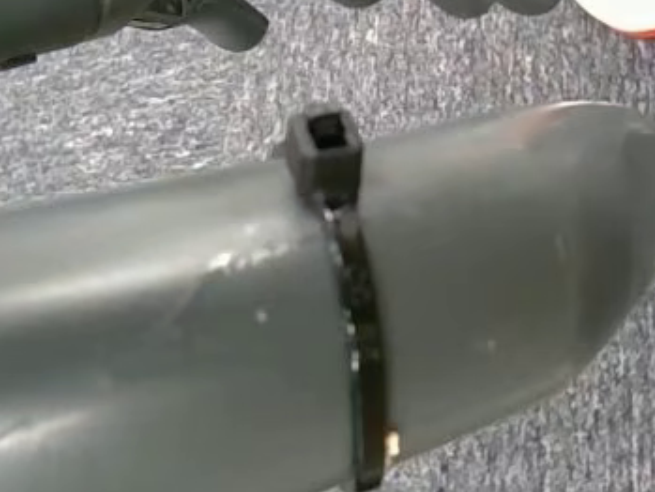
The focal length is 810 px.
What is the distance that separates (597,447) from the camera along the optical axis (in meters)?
0.585

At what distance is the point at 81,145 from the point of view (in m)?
0.925

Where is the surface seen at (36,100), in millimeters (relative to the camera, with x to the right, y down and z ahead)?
(-353, -178, 984)

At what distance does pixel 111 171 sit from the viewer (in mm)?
893

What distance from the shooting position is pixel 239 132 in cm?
82.5

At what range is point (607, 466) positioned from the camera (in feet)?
1.902

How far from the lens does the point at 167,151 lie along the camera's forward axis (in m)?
0.863

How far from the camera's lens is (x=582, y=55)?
0.672 metres

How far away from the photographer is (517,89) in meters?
0.694

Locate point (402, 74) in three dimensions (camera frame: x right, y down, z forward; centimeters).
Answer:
(7.1, -16.2, 75.3)

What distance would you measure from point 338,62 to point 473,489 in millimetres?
414

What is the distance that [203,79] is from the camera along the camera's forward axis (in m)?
0.868

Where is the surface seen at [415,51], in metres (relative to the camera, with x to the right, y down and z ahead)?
(0.084, -0.184, 0.752)
